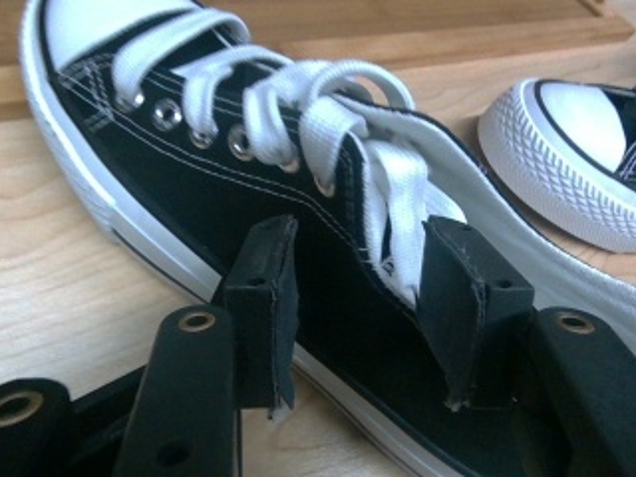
**Question:** Can you tell if pixel (82,330) is more than 10 in away from the camera?
**Answer:** no

**Question:** In terms of distance from the camera, does pixel (201,249) exceed pixel (579,128)?
**Answer:** no

**Question:** Guess how far pixel (394,404) is from the lens. In inches, please.
**Answer:** 4.2 in or so.

